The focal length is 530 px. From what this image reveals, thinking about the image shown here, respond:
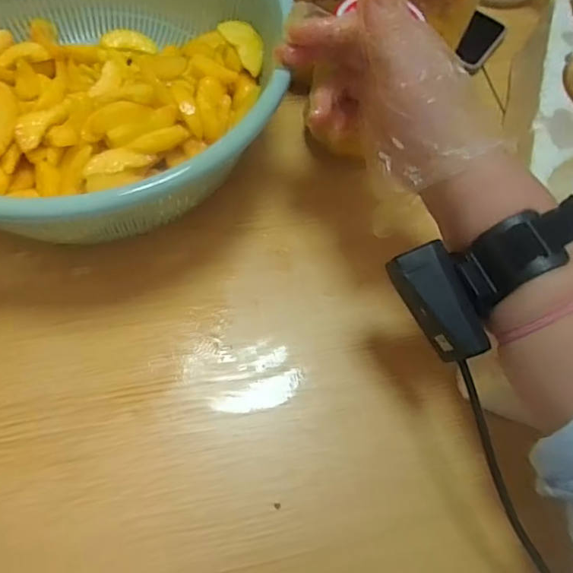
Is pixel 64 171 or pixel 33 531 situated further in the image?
pixel 64 171

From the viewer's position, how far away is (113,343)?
1.297 feet

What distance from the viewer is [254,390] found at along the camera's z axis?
1.264 feet

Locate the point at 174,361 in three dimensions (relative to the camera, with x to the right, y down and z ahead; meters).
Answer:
(-0.085, 0.056, 0.394)

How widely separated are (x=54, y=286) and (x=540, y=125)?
15.74 inches

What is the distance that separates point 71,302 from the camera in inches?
15.85

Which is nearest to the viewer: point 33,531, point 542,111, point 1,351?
point 33,531

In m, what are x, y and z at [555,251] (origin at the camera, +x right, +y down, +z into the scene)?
(0.145, -0.019, 0.295)

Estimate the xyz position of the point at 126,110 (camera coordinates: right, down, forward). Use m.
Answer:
(-0.121, -0.133, 0.385)

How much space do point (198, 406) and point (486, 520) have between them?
20.9 centimetres

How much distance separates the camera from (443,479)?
1.236 ft

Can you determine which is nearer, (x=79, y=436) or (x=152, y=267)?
(x=79, y=436)

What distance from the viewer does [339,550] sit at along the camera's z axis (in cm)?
35.2

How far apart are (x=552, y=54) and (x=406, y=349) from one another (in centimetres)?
28.1

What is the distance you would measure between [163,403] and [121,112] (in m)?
0.22

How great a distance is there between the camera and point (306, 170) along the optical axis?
460 mm

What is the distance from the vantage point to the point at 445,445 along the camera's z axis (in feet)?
1.26

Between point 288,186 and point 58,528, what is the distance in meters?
0.31

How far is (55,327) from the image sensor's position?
0.39m

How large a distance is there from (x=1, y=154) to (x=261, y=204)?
8.09 inches

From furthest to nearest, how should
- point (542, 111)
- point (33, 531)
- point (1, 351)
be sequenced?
point (542, 111)
point (1, 351)
point (33, 531)

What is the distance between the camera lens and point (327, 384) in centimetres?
39.3

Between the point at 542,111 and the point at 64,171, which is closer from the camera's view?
the point at 64,171
